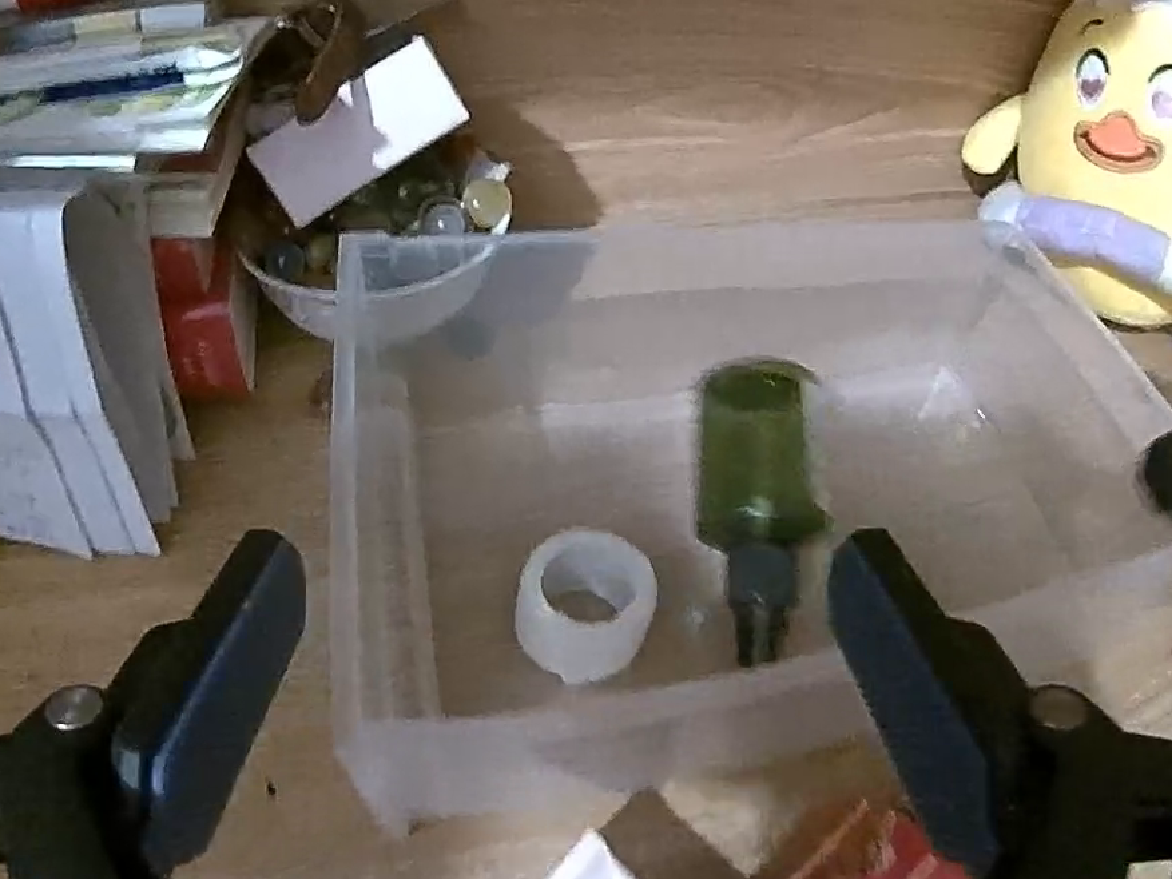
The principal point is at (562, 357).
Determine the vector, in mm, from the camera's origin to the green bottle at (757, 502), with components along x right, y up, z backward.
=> (55, -51, -231)
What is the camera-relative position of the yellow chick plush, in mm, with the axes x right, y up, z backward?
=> (270, 90, -309)
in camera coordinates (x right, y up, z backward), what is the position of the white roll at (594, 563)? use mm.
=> (8, -67, -227)
